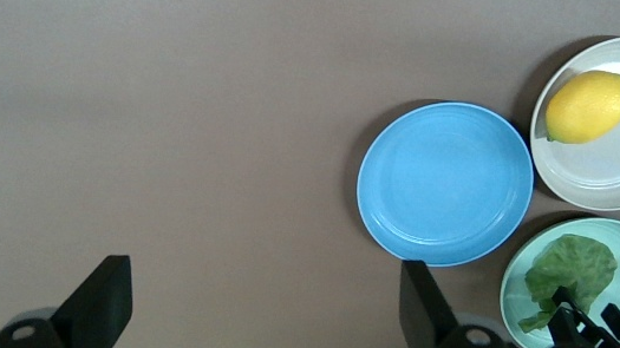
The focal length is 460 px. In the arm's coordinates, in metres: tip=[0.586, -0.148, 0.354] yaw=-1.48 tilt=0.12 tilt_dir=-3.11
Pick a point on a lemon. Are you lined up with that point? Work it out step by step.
Lemon: pixel (588, 107)
Spot straight below the gripper: (288, 99)
Offset right in the image: about 0.299 m
Offset up in the image: about -0.001 m
Image right, in the arm's axes = (cos(yaw), sin(yaw)) = (cos(-1.48), sin(-1.48)) = (0.091, -0.996)
Image up, in the arm's axes = (-sin(yaw), cos(yaw)) = (0.996, 0.091)
Move = offset right * image right + offset up * image up = 0.299 * (0.091, -0.996) + (-0.001) * (0.996, 0.091) = (0.026, -0.298) m
New position = tip + move = (0.586, -0.148) + (0.026, -0.298) = (0.612, -0.446) m
Length of the move = sqrt(0.026^2 + (-0.298)^2) = 0.299 m
Lined up (within 0.02 m)? 0.299 >= 0.02, so no
